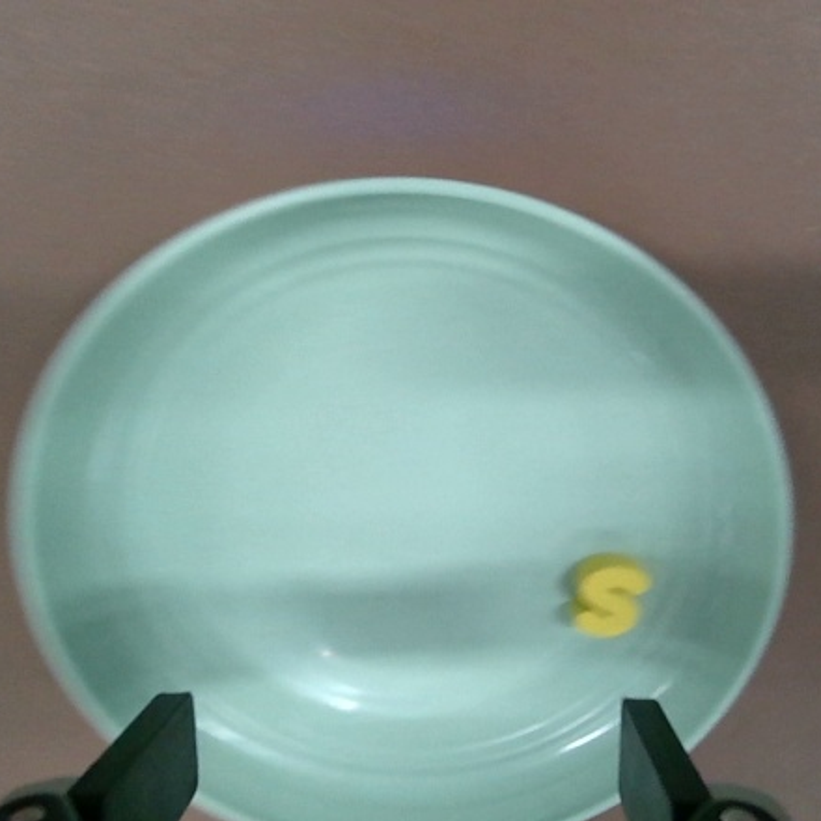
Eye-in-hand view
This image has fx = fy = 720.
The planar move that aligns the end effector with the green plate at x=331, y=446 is 2.4 centimetres left and 5.7 centimetres up.
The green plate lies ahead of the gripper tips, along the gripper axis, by 4.0 centimetres.
